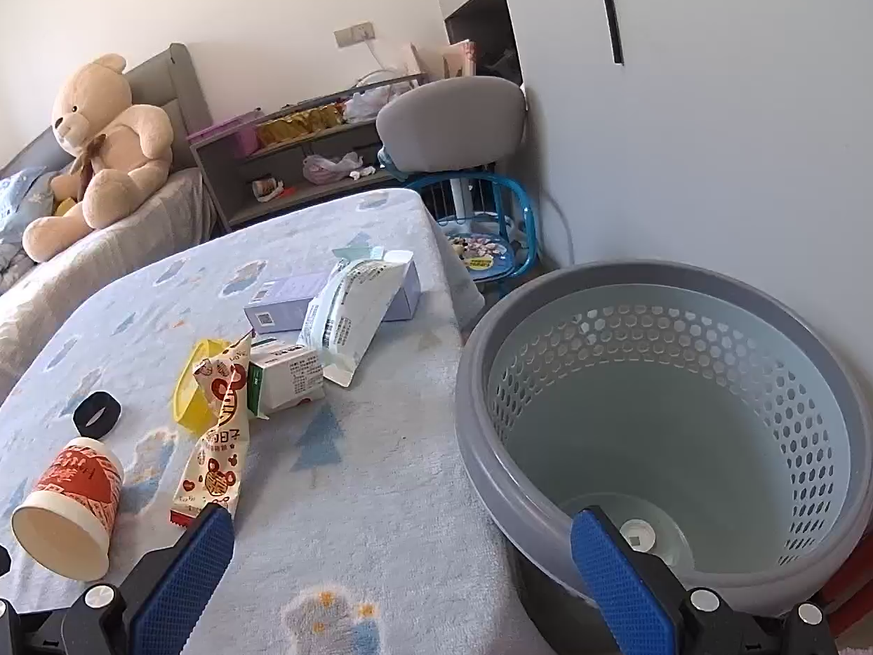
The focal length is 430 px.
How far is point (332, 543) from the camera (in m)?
0.206
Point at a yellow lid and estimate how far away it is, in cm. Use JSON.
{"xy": [190, 410], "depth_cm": 27.0}
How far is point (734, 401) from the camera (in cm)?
28.1
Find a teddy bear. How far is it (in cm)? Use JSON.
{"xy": [120, 141], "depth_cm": 123.5}
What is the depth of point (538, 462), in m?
0.366
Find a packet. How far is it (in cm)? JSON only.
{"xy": [342, 319], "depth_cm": 29.5}
